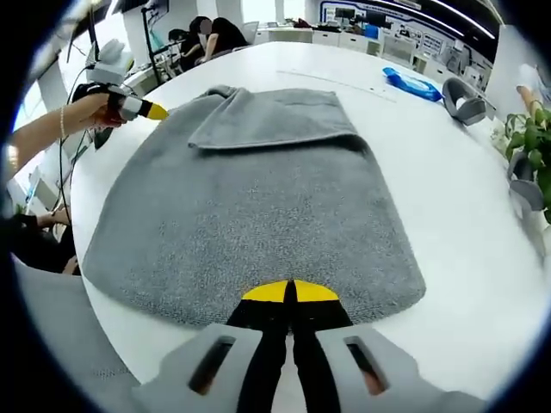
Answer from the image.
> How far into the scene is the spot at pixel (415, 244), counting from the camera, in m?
Its depth is about 0.130 metres.
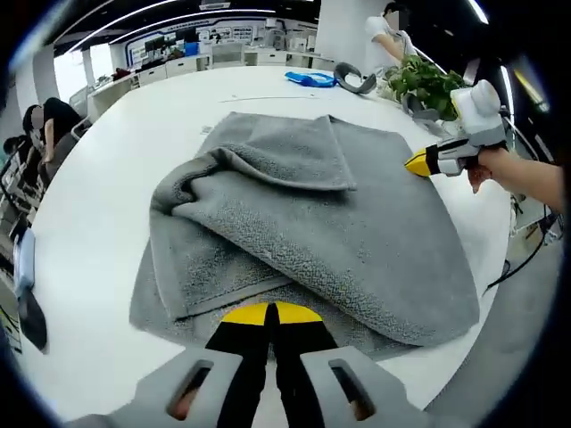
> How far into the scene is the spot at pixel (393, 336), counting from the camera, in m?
Its depth is about 0.092 metres.
